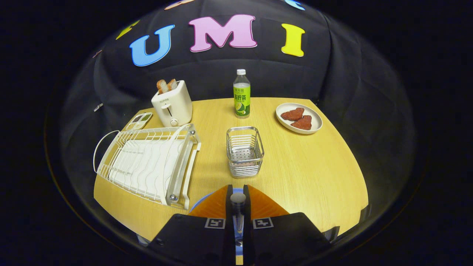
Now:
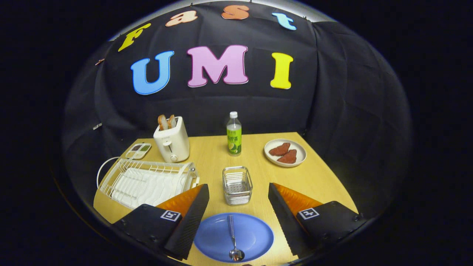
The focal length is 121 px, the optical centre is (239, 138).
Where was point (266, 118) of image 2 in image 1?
[278, 83]
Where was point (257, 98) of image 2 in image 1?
[267, 61]
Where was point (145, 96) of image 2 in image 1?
[145, 67]
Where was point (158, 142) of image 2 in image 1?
[156, 107]
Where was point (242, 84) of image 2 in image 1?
[251, 47]
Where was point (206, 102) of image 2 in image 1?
[211, 66]
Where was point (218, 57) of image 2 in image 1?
[222, 25]
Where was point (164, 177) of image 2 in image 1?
[161, 145]
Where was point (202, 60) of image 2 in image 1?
[205, 28]
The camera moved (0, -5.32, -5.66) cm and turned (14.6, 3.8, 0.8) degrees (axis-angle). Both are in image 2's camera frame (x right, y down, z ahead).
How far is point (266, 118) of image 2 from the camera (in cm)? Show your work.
In image 1: (278, 83)
Lens distortion: too large to triangulate
Depth ≈ 77.1 cm
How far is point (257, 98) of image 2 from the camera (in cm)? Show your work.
In image 1: (267, 61)
Lens distortion: too large to triangulate
Depth ≈ 68.1 cm
